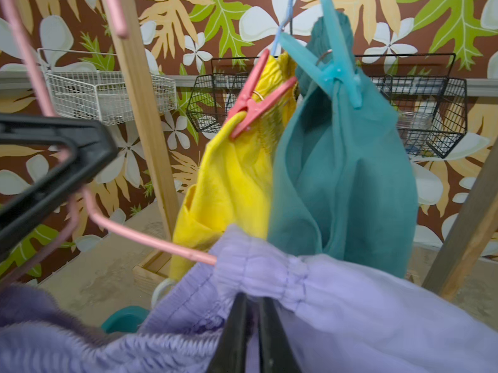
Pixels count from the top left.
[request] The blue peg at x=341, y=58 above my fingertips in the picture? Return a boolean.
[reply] True
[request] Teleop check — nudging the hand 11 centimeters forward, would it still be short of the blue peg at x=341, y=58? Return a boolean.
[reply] False
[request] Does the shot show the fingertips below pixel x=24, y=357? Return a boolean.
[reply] False
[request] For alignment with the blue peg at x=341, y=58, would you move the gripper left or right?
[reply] right
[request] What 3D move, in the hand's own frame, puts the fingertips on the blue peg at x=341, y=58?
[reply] 4.5 centimeters right, 9.3 centimeters up, 6.1 centimeters forward
